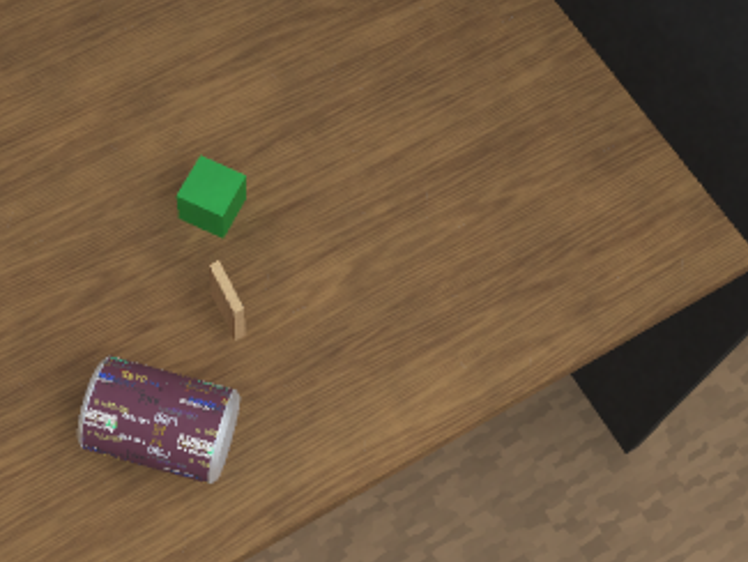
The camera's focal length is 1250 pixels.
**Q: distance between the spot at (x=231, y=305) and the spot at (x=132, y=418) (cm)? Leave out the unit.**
11.9

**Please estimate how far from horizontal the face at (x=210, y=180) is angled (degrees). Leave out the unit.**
0

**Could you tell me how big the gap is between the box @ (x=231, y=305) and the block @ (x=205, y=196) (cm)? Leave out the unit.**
4.8

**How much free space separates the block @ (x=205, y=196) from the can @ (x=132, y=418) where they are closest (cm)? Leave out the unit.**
14.1

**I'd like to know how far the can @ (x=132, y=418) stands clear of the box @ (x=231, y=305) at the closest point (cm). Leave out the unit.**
5.4

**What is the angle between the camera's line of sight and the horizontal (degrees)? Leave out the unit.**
66

